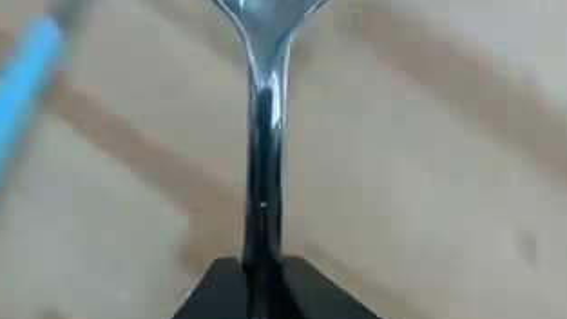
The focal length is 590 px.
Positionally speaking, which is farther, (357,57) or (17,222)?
(357,57)

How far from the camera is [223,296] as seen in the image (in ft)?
0.281

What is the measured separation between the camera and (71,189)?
0.529 ft

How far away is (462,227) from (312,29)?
72mm

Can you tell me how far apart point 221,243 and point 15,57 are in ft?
0.266

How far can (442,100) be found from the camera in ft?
0.592

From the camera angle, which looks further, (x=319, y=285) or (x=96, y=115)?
(x=96, y=115)

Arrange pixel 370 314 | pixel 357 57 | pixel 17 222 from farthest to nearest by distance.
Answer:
pixel 357 57 → pixel 17 222 → pixel 370 314

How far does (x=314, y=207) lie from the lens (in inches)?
6.66

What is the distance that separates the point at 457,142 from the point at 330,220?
0.144 ft

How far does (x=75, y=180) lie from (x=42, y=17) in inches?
1.97

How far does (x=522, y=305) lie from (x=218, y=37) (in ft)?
0.379

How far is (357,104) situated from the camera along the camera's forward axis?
177 mm

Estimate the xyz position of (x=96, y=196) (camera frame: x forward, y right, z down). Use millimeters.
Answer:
(162, -53, 10)

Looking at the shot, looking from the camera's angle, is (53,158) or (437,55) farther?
(437,55)

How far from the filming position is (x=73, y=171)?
162 millimetres

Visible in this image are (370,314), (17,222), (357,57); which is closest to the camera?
(370,314)

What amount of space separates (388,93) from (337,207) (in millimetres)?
37

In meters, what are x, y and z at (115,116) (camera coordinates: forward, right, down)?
(0.167, -0.049, -0.012)

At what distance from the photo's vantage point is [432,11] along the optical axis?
0.609 feet

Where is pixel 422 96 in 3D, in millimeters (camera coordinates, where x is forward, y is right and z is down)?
(180, 40, -18)

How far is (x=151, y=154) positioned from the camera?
6.54 inches

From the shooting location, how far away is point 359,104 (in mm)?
177
